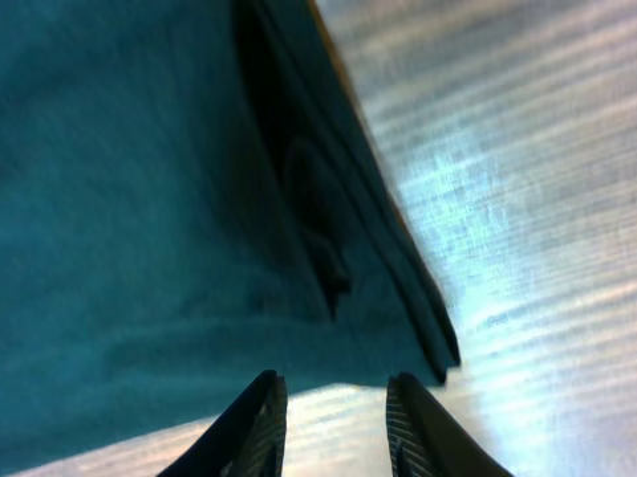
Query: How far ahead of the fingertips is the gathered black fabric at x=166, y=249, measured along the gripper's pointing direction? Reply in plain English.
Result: Estimated 1.9 inches.
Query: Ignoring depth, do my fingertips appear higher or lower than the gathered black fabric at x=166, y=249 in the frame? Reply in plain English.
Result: The fingertips are lower in the frame.
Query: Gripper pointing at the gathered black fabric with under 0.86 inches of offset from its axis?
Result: no
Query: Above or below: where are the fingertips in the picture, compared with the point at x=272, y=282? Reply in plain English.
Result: The fingertips appear below the point at x=272, y=282 in the picture.
